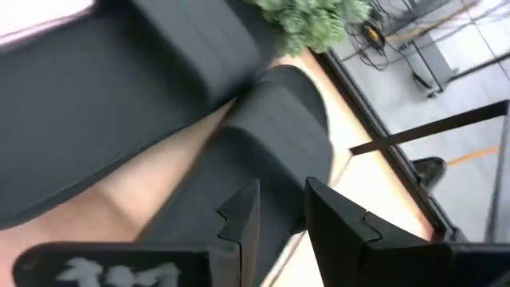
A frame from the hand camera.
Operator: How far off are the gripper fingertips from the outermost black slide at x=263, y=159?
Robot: approx 5.9 cm
